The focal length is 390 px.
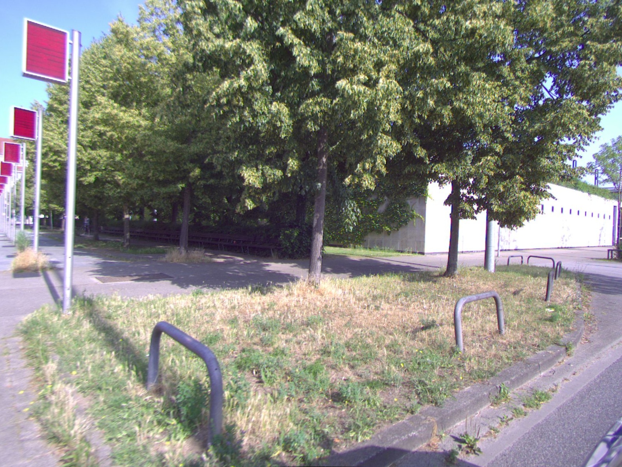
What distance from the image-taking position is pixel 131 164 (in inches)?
436

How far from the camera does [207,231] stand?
21160mm

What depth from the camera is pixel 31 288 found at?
25.3 feet

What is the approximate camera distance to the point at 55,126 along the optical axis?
51.4 feet

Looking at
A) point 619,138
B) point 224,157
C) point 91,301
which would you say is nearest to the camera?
point 91,301

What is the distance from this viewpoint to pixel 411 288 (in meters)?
8.60

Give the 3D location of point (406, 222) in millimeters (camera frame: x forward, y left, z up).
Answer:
(22011, -5499, 585)

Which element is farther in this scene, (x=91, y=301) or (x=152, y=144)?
(x=152, y=144)

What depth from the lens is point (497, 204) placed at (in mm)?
8700

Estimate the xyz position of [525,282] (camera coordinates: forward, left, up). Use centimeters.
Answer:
(992, -557, -122)

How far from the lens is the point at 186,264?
12.0m

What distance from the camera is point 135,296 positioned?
690 cm

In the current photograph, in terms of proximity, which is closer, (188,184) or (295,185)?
(295,185)

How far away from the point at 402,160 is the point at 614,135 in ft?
60.5

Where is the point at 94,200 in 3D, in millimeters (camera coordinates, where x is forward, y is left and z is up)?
(20169, 11181, 1633)

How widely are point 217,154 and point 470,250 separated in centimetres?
2079

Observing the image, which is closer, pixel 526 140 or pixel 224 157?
pixel 224 157

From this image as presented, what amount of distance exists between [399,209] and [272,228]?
949cm

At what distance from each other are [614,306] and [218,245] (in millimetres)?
16474

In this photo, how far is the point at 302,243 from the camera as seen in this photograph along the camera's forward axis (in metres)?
15.4

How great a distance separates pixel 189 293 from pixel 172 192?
5.34 metres

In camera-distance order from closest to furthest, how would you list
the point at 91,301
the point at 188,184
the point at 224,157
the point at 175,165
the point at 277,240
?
1. the point at 91,301
2. the point at 224,157
3. the point at 175,165
4. the point at 188,184
5. the point at 277,240

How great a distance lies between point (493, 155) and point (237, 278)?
648cm
